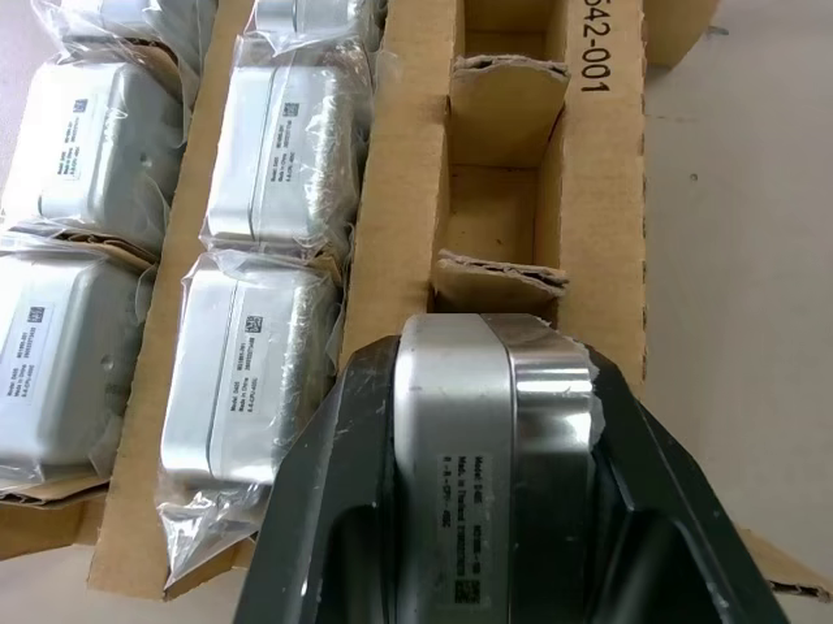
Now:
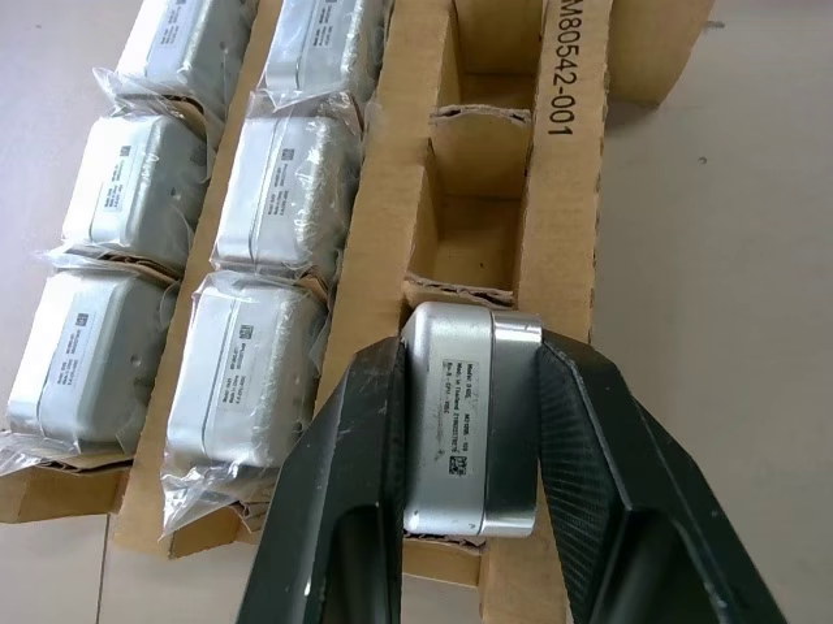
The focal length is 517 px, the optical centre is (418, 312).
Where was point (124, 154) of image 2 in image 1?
[79, 109]
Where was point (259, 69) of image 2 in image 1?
[246, 9]
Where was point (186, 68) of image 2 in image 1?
[154, 7]
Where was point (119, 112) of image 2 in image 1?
[68, 58]
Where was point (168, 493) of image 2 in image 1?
[170, 526]
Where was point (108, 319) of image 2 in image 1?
[71, 313]
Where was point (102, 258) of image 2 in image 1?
[58, 237]
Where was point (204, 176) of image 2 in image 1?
[180, 139]
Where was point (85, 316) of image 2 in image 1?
[40, 310]
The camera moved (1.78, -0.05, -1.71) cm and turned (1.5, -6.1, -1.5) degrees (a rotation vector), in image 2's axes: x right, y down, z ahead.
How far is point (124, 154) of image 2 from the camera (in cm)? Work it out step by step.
In image 1: (79, 109)
Lens distortion: small
With the camera's turn undone = (79, 109) rotated by (-1.5, 6.1, 1.5) degrees = (160, 128)
Disparity in x = 160 - 124 = 36 px
Pixels from centre = 160 - 418 = -258 px
Depth = (focal length · move right - pixels from centre · move ahead) / disparity = (517 · 1.78 - (-258) · (-1.71)) / 36 = (920.26 - 441.18) / 36 = 479.08 / 36 = 13.3 cm
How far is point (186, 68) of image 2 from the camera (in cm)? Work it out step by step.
In image 1: (154, 7)
Lens distortion: small
With the camera's turn undone = (154, 7) rotated by (-1.5, 6.1, 1.5) degrees = (231, 33)
Disparity in x = 231 - 186 = 45 px
Pixels from centre = 231 - 418 = -187 px
Depth = (focal length · move right - pixels from centre · move ahead) / disparity = (517 · 1.78 - (-187) · (-1.71)) / 45 = (920.26 - 319.77) / 45 = 600.49 / 45 = 13.3 cm
